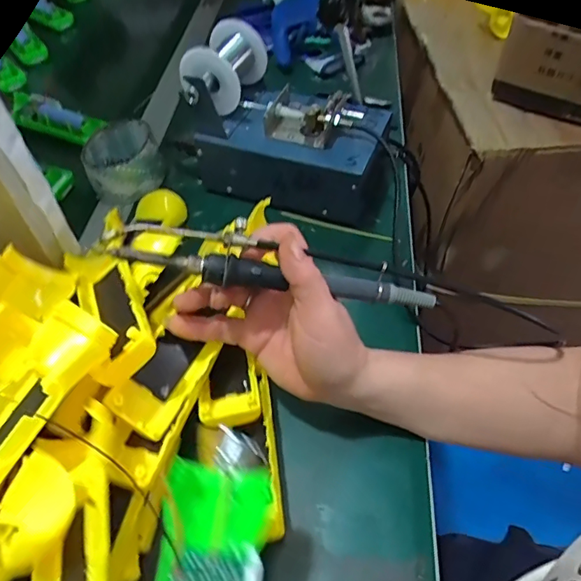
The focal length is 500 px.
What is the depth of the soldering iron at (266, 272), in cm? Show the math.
Edges: (107, 253), (434, 295)
Physical span parallel to the image plane ≈ 20.5 cm
Span in pixels = sqrt((434 - 107)^2 + (295 - 253)^2) = 330 px
Distance from the camera = focal length * physical span / span in pixels = 500 * 20.5 / 330 = 31.1 cm
